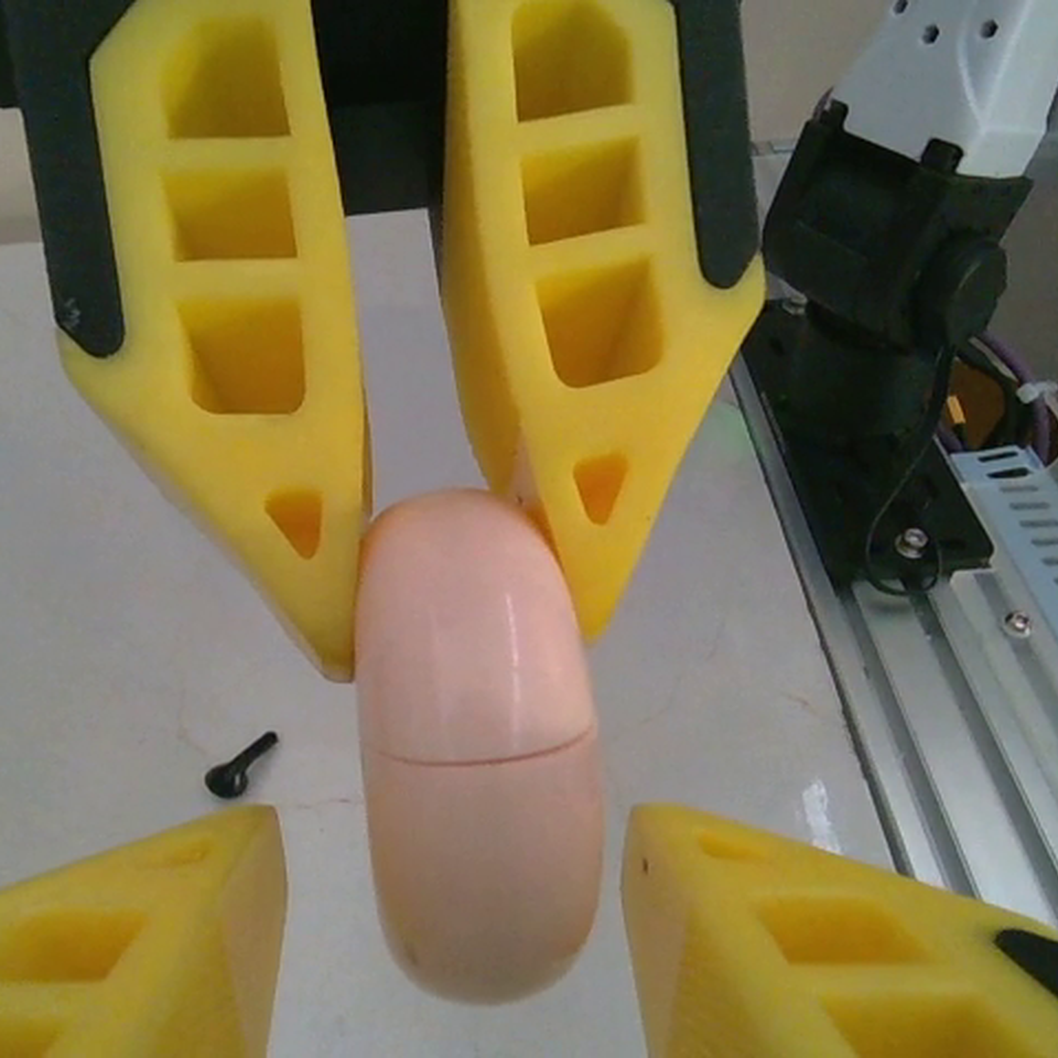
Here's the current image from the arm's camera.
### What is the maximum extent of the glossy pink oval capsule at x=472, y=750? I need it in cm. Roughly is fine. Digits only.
4

